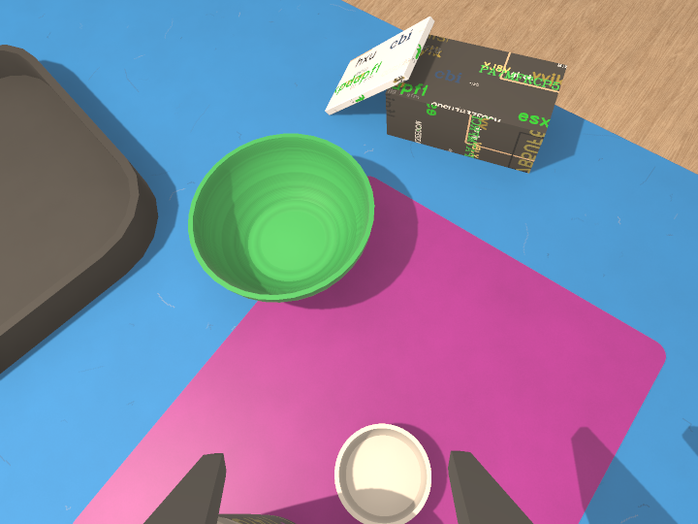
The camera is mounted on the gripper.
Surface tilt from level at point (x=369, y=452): 0 deg
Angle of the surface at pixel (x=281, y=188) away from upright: 47 deg
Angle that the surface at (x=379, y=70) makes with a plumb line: 47 deg
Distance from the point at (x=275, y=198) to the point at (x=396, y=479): 20.0 centimeters
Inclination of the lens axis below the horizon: 66 deg
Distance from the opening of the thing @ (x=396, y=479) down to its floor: 1.1 centimeters
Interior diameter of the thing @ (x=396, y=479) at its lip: 4.8 centimeters
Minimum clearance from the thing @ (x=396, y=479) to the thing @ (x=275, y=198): 8.0 centimeters
